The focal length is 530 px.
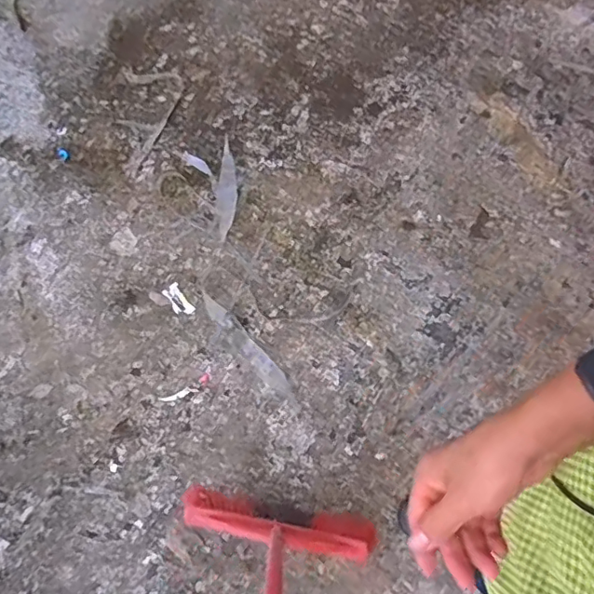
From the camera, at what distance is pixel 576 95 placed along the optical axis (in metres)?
1.512

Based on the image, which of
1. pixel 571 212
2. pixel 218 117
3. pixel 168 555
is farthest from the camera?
pixel 218 117

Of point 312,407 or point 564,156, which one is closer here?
point 312,407

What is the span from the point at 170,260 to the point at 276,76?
663 millimetres

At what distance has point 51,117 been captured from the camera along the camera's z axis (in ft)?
5.197

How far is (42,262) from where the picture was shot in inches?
56.44

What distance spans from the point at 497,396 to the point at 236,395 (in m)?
0.622

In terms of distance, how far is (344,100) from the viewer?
155.1cm

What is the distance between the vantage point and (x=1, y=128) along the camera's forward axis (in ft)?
5.189

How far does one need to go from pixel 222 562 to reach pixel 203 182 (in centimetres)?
96.0

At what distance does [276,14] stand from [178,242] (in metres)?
0.844

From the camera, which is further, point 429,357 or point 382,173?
point 382,173

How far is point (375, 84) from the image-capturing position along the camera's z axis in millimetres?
1564

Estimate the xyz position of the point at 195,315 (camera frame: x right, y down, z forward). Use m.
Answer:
(-0.258, 0.046, 1.354)

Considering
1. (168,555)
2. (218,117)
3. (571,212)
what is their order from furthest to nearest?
1. (218,117)
2. (571,212)
3. (168,555)

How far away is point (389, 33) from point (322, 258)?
79.5 cm

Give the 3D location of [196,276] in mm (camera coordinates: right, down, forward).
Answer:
(-263, -53, 1387)

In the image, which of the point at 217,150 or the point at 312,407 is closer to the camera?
the point at 312,407

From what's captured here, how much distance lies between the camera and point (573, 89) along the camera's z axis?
152.7cm

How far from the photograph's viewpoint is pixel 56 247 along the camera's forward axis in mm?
1446

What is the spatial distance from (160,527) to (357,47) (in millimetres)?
1452

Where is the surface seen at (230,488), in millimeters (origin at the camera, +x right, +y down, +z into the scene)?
(-153, 439, 1221)

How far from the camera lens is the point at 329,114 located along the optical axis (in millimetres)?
1536
